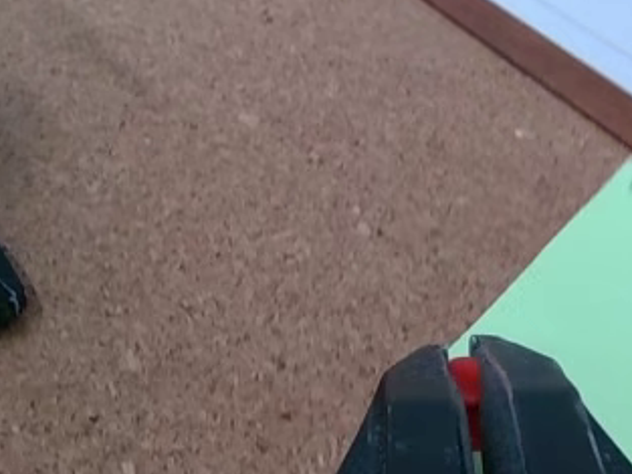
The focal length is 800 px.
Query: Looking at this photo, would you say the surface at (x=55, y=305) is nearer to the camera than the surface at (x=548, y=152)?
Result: yes
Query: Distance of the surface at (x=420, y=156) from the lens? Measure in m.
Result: 0.206
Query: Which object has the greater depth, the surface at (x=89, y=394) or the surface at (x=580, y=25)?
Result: surface at (x=580, y=25)
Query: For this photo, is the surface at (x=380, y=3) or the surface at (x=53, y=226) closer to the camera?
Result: surface at (x=53, y=226)
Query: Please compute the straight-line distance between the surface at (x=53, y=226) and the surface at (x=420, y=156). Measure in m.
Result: 0.090
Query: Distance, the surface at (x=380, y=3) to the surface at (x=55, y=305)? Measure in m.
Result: 0.152
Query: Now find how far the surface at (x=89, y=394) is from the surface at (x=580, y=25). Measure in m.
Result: 0.214
